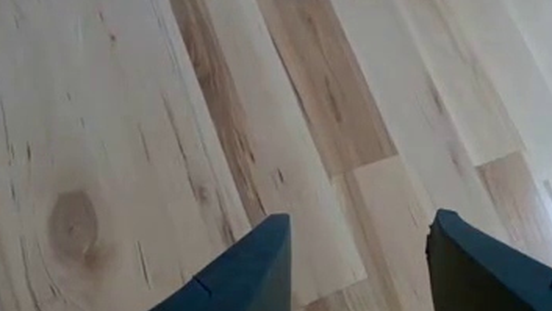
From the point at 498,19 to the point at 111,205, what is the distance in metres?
0.26

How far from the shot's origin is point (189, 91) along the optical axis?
9.14 inches

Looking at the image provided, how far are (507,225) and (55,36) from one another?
23.8 centimetres

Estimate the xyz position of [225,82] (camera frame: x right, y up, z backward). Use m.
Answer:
(-0.023, 0.034, -0.240)

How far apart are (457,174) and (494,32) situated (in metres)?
0.11

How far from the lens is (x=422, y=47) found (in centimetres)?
29.0

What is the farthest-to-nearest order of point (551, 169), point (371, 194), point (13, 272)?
point (551, 169) > point (371, 194) > point (13, 272)

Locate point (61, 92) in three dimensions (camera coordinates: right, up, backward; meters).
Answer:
(-0.087, 0.026, -0.214)

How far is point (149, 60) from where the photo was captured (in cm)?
23.1

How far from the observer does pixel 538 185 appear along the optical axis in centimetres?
28.1

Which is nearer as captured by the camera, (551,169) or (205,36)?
(205,36)

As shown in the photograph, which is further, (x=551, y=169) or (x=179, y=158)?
(x=551, y=169)

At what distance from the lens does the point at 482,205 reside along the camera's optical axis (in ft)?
0.86

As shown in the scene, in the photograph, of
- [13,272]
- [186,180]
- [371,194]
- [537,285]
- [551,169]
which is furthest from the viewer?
[551,169]

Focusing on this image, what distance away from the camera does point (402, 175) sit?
253mm

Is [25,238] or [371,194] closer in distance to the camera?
[25,238]

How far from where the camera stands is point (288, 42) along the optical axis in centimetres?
25.9

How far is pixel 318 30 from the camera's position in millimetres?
269

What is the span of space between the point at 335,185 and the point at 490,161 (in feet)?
0.33

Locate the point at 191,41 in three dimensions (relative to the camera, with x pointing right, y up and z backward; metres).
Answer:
(-0.039, 0.054, -0.242)

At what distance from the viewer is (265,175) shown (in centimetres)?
22.9

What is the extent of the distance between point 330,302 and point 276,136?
78mm

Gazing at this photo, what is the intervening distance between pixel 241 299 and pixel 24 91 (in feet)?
0.58
